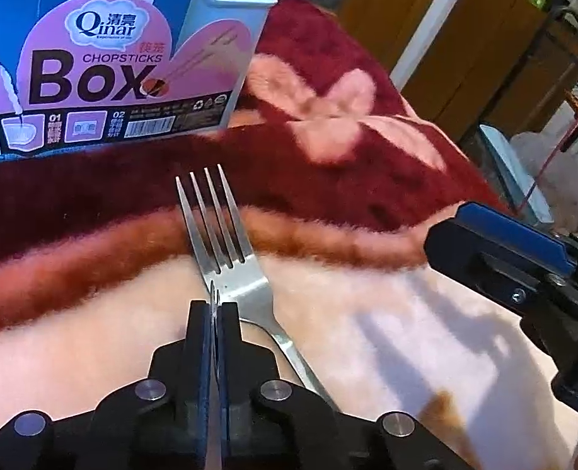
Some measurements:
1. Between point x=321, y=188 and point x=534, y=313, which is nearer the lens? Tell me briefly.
Looks like point x=534, y=313.
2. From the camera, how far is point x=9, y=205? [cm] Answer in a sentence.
The camera is 12.4 centimetres from point x=9, y=205.
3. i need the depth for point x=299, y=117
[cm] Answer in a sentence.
It's 28.1 centimetres away.
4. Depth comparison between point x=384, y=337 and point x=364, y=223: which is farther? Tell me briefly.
Farther: point x=364, y=223
